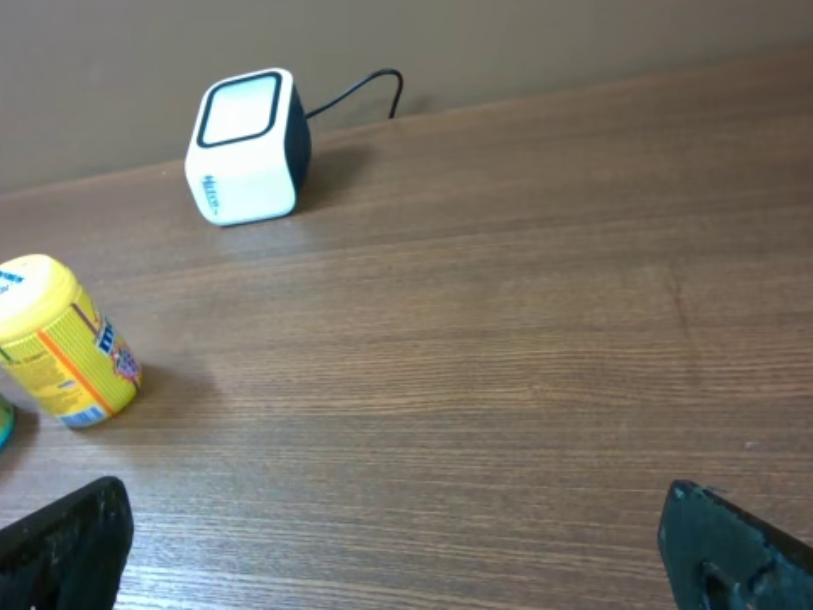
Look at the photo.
- the yellow canister lateral displacement (mm; count right as positive): -184
